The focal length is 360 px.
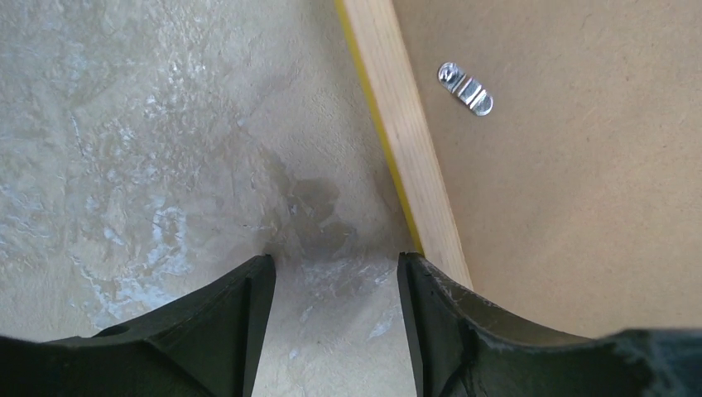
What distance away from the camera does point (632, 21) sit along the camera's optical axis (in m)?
0.134

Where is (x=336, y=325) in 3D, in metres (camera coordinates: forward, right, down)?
(0.166, -0.009, 0.058)

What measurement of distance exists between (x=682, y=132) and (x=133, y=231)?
0.233m

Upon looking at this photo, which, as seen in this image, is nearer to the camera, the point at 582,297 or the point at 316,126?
the point at 316,126

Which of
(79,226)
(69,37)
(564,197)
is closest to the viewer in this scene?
(69,37)

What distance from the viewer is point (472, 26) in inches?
5.10

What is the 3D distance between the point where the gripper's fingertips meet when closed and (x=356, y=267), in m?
0.012

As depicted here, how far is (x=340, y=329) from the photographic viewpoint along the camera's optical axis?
0.167 metres

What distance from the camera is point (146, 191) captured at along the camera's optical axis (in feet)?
0.443

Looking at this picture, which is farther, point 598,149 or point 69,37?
point 598,149

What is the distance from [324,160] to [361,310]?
0.237 ft

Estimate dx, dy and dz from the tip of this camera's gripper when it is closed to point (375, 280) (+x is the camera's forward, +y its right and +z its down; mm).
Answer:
(12, 16, 10)

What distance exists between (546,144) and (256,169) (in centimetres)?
11.9

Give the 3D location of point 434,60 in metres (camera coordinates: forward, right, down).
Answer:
(0.132, 0.029, -0.053)

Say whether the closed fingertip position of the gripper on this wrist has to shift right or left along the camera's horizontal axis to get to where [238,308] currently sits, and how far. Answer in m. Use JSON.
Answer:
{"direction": "left", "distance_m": 0.027}

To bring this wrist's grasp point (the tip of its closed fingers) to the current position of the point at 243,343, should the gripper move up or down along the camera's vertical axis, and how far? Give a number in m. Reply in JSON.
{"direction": "down", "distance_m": 0.018}

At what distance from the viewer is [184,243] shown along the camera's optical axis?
144 mm

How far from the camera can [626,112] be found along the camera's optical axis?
0.147 metres

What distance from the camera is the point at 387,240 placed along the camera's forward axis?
15.4cm

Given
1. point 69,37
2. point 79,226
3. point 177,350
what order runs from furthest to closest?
point 79,226
point 69,37
point 177,350

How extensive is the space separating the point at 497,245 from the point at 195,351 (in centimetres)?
13.1

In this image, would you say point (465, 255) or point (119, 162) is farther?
point (465, 255)

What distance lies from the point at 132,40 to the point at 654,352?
0.493 feet

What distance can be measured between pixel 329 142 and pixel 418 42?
1.93 inches

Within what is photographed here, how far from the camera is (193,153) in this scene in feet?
0.435

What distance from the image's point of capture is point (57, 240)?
0.137 m

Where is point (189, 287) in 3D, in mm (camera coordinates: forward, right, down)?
(150, -71, 36)
